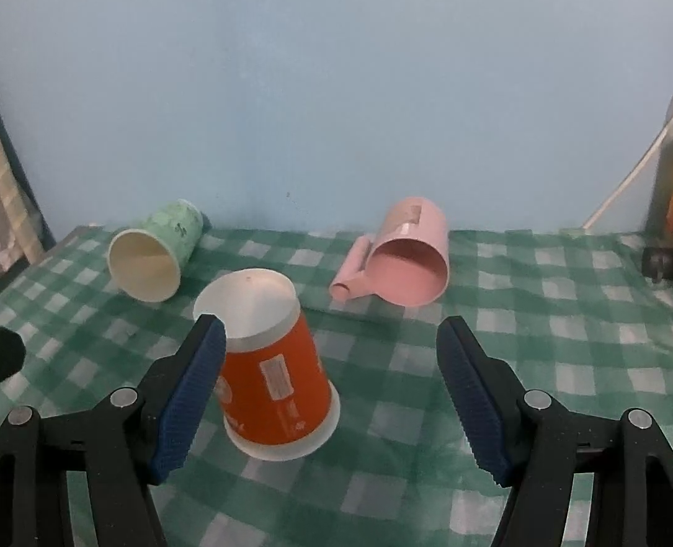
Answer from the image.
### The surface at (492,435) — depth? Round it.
7 cm.

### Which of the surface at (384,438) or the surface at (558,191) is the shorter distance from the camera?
The surface at (384,438).

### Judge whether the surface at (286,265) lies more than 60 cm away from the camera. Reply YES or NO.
NO.

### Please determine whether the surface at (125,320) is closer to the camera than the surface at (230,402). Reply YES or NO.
NO.

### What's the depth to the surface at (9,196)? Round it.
50 cm.

